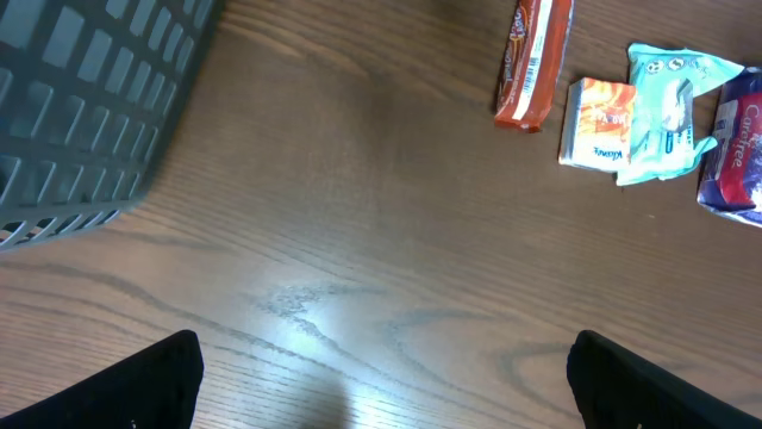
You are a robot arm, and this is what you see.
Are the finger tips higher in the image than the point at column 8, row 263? No
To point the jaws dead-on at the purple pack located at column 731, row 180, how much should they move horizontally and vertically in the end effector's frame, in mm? Right: 295 millimeters, down: 44 millimeters
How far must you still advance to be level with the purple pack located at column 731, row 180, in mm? About 235 millimeters
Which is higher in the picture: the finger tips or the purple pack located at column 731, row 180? The purple pack located at column 731, row 180
